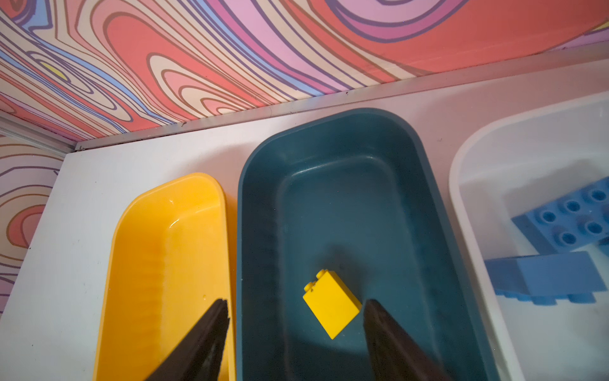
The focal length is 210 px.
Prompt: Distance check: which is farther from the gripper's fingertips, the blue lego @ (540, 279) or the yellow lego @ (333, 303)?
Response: the blue lego

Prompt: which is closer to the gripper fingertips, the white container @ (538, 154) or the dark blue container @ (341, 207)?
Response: the dark blue container

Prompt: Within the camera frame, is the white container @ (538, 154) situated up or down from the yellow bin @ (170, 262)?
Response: up

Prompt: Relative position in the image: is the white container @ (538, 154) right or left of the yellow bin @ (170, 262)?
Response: right

